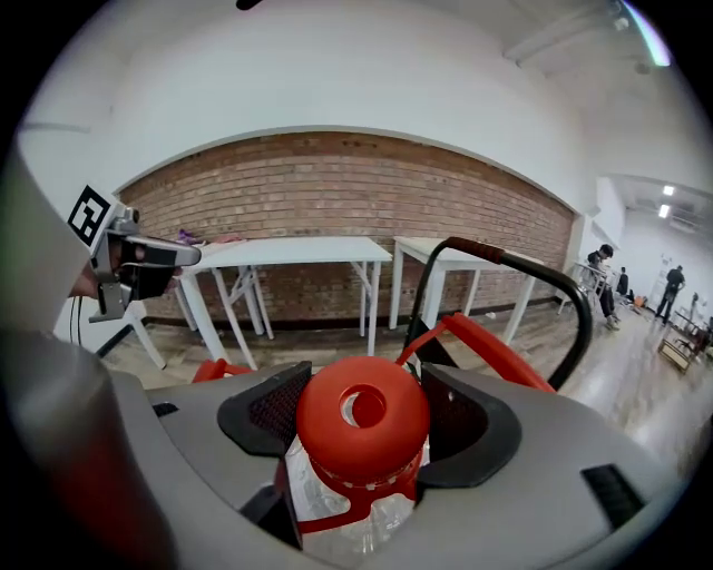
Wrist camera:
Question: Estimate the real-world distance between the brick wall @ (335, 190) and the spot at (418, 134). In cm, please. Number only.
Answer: 63.3

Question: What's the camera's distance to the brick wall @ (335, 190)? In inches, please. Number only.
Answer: 39.2

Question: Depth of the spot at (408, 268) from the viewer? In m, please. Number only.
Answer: 1.278

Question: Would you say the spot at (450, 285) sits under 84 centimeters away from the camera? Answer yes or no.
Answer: no

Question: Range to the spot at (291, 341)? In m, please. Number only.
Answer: 1.211

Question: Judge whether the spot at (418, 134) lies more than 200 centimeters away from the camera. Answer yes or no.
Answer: no

